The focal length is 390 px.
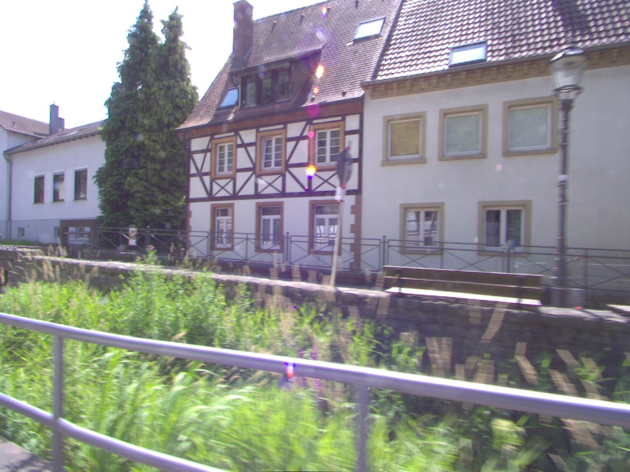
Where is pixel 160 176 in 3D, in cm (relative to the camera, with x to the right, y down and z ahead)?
(-753, -282, 1860)

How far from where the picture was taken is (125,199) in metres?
19.0

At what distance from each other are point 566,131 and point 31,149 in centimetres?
3074

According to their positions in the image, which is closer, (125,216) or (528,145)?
(528,145)

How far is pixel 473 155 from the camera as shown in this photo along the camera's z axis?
12060 millimetres

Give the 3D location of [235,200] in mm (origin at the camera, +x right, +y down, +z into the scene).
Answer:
(-3281, -1418, 15720)

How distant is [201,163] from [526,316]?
47.6 ft

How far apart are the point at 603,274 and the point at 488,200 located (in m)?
3.47

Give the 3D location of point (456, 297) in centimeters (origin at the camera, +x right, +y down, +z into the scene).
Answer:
(202, 84, 560)

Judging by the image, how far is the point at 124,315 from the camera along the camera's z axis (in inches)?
262

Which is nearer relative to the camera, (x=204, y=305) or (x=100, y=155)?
(x=204, y=305)

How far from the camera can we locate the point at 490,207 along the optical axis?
1189cm

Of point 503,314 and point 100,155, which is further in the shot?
point 100,155

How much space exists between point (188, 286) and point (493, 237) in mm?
9208

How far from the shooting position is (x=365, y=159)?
13410 mm

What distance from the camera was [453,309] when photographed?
5391mm

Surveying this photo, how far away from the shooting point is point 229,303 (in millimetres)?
7150

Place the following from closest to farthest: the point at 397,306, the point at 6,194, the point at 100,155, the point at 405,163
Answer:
the point at 397,306
the point at 405,163
the point at 100,155
the point at 6,194

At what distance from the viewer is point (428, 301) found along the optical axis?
5586mm

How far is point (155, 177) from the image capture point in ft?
60.4

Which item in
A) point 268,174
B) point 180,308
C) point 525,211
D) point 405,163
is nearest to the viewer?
point 180,308

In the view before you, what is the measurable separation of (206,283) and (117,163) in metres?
15.5

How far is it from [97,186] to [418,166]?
1836 cm
